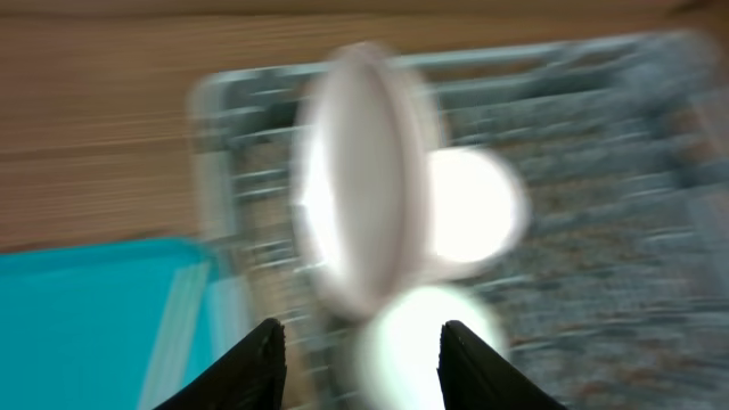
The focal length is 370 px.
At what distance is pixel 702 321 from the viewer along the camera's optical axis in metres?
0.36

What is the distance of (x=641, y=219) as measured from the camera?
1.237 feet

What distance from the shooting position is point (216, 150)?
0.901 ft

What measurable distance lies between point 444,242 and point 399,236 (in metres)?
0.07

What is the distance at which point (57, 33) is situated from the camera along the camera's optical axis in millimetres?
397

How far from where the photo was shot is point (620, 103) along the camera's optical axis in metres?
0.42

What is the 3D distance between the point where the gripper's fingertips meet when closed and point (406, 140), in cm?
14.6

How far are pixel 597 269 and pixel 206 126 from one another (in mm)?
387

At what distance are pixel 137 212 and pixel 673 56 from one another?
57.8cm

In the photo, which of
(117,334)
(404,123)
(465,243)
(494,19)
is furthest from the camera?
(494,19)

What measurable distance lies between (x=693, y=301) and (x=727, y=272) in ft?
0.14

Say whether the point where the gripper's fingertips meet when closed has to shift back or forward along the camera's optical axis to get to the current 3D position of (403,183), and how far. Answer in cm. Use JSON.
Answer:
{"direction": "forward", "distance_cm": 12.6}

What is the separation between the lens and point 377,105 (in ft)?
0.82

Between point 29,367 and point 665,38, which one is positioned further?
point 665,38

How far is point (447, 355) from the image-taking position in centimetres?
8.8

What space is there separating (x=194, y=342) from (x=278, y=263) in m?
0.10

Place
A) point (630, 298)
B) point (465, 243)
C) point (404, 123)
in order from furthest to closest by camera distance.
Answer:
point (630, 298)
point (465, 243)
point (404, 123)

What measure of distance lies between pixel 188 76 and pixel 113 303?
9.53 inches

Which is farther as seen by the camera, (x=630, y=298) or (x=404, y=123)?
(x=630, y=298)

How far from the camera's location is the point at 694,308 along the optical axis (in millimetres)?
359

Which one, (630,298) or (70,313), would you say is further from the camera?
(630,298)

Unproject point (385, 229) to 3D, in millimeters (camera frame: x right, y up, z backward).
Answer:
(16, -17, -244)

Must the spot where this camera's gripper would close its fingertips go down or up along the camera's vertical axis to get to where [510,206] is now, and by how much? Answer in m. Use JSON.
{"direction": "up", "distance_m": 0.032}

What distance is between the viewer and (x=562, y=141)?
0.40 meters

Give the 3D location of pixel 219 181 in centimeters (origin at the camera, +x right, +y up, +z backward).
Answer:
(-10.2, 1.6, -26.5)

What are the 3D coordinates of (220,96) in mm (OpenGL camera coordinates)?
(-111, 84, -290)

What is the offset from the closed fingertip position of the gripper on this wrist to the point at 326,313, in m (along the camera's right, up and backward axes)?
(-0.032, -0.065, -0.241)
